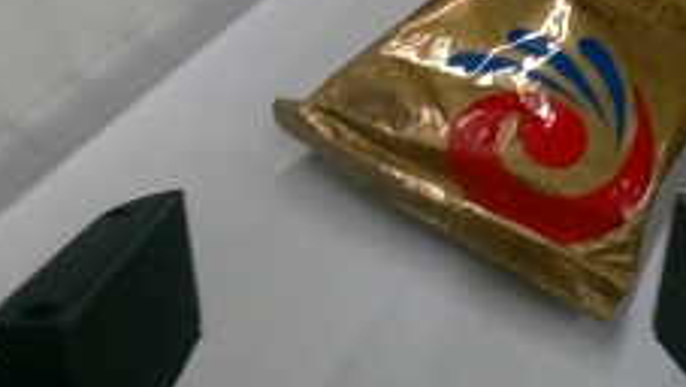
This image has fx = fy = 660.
[request] I need the depth offset of the spot at 200,7 relative to the spot at 216,201, please. Report lengths in mm. Reply in plain English.
[reply] Approximately 55 mm.
[request] What's the camera depth reading for the packet at 560,80 (mm)? Reply in plain English.
[reply] The camera is 164 mm from the packet at 560,80.
[request] the camera and the spot at 225,306 more than 68 mm apart? Yes or no?
[reply] Yes.
[request] Depth estimate for the spot at 572,361, please. Report lengths in mm. Reply in plain English.
[reply] Close to 142 mm.
[request] What's the distance from my viewpoint to the spot at 1,92 (mm)? Reply in plain English.
[reply] The depth is 189 mm.
[request] Please give distance of the spot at 37,61 from the packet at 560,80. Report lengths in mm. Reply in plain English.
[reply] About 144 mm, straight-line.
